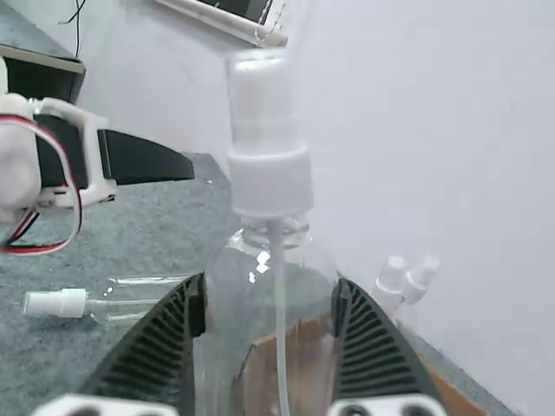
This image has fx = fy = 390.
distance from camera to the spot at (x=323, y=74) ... 24.6 in
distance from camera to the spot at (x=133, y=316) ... 14.1 in
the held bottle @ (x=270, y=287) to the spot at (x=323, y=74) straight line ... 22.3 in
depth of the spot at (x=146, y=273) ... 16.5 in
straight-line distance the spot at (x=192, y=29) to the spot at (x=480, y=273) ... 28.1 in
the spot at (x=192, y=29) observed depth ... 32.2 in
